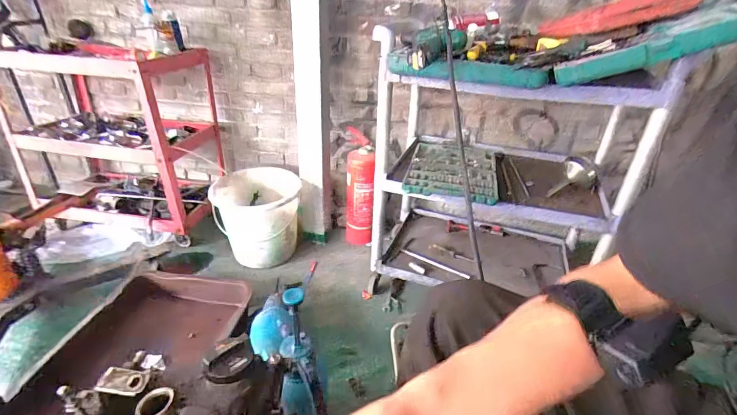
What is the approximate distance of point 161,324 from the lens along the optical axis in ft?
3.771

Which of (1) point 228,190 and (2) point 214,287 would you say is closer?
(2) point 214,287

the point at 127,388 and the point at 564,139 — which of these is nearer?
the point at 127,388

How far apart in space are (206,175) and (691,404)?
1944 millimetres

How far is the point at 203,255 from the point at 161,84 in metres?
0.752

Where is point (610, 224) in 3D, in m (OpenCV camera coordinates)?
(0.646, 0.046, 1.011)

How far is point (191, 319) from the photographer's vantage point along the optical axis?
119.2 cm

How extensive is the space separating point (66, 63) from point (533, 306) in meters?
1.544

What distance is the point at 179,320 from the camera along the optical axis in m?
1.177

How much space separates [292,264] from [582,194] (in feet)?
3.424

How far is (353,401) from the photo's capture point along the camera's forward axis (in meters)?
1.005

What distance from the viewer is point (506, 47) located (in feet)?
3.383

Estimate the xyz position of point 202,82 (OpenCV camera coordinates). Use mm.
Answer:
(-706, -532, 1609)

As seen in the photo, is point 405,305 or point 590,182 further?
point 405,305

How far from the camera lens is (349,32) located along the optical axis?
4.713ft

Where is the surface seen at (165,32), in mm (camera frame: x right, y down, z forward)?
(-693, -599, 1293)

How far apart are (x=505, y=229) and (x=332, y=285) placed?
0.737 m

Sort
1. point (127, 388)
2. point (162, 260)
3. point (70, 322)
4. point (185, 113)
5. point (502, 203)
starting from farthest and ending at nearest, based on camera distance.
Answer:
point (185, 113)
point (162, 260)
point (70, 322)
point (502, 203)
point (127, 388)

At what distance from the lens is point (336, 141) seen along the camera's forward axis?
1.658 m

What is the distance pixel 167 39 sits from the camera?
4.274 feet

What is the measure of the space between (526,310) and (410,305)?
1.040m

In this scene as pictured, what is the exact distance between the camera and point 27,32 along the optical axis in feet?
4.950

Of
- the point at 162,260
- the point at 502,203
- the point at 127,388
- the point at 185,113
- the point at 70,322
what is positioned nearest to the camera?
the point at 127,388
